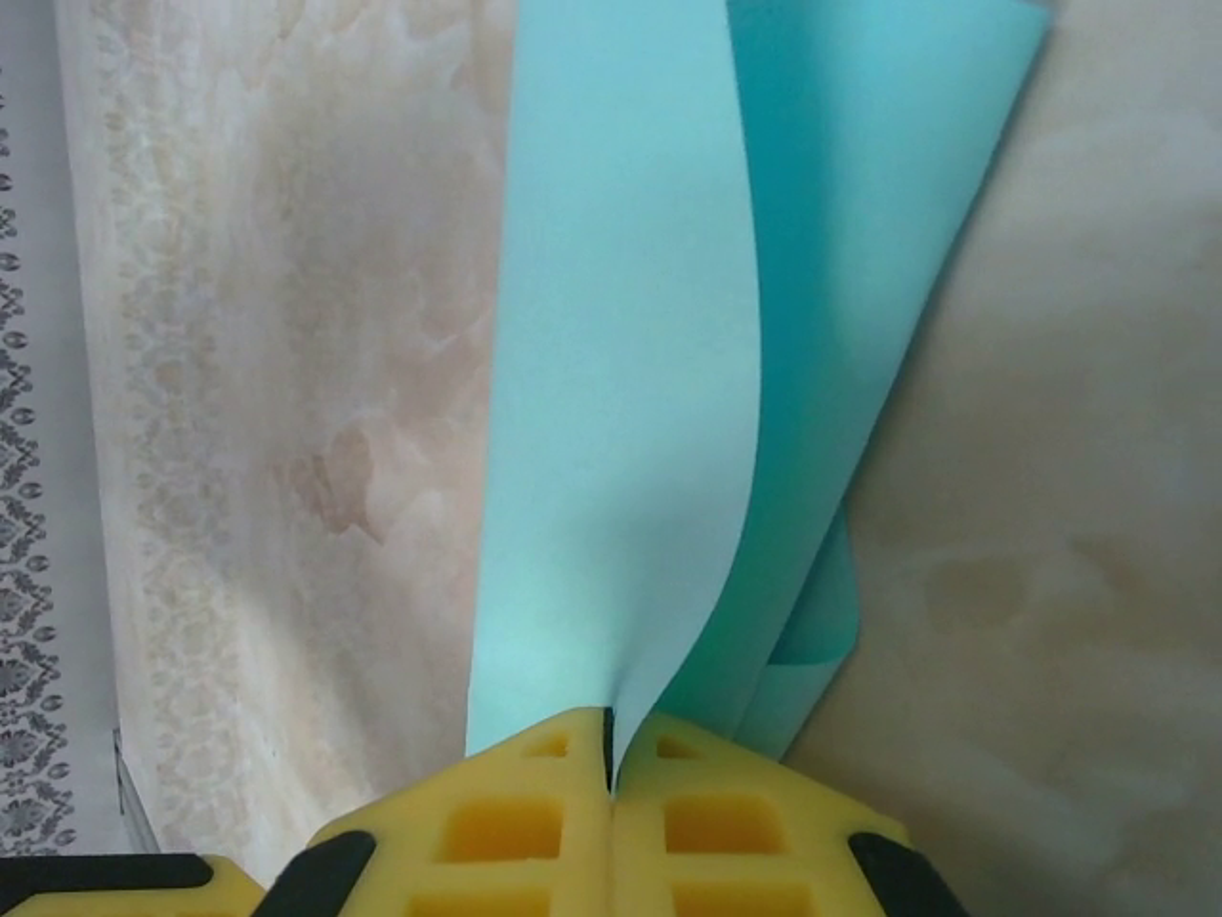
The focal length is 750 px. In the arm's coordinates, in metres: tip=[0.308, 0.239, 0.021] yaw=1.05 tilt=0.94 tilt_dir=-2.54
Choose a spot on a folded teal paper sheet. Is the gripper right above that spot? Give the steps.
Folded teal paper sheet: at (631, 381)
Going straight down, the gripper lands at: (680, 725)
Offset right in the image ≈ 0.001 m
Offset up in the image ≈ 0.045 m
Image right, in the arm's axes = (cos(yaw), sin(yaw)) = (cos(1.05), sin(1.05)) = (0.498, 0.867)
Image up, in the arm's axes = (-sin(yaw), cos(yaw)) = (-0.867, 0.498)
Move = offset right × image right + offset up × image up = 0.001 × (0.498, 0.867) + 0.045 × (-0.867, 0.498) = (-0.039, 0.023) m
New position = tip + move = (0.308, 0.239) + (-0.039, 0.023) = (0.269, 0.262) m
Length of the move = √((-0.039)² + 0.023²) = 0.045 m
Lined up (within 0.02 m)? 0.045 ≥ 0.02, so no
